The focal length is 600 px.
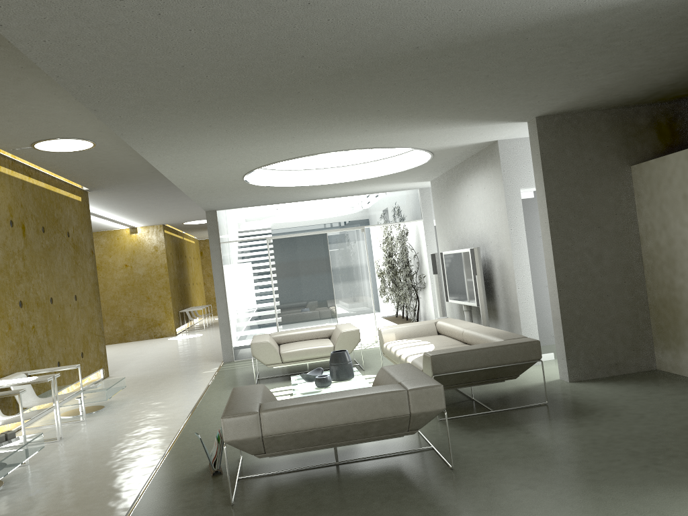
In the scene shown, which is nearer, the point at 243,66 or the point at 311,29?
the point at 311,29

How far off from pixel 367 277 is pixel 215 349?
13.2ft

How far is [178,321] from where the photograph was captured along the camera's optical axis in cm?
1815

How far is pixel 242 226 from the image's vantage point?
1065 centimetres

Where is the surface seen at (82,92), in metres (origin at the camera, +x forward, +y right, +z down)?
(3.69, -1.62, -1.03)

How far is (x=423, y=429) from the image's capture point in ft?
16.3

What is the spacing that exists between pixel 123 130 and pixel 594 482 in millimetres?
4112

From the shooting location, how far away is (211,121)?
4715 mm

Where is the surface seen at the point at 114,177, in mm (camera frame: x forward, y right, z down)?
(9554, -3679, -1298)

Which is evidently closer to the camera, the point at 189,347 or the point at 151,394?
the point at 151,394

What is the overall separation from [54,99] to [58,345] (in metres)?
4.15

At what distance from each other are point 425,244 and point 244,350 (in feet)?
12.5

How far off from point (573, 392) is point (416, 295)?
6443 mm

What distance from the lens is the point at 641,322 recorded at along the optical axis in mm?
6096

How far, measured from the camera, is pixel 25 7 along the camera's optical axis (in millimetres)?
2550

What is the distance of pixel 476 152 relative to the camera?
7.75 meters

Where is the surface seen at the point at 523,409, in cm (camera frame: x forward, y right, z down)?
(521, 157, 133)

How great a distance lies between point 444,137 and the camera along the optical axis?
651 centimetres

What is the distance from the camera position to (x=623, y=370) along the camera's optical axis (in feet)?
19.9

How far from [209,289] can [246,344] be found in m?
15.3

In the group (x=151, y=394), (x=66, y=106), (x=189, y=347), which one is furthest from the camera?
(x=189, y=347)

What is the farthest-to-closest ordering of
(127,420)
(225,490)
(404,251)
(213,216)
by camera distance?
1. (404,251)
2. (213,216)
3. (127,420)
4. (225,490)

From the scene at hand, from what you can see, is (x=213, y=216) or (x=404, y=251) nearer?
(x=213, y=216)
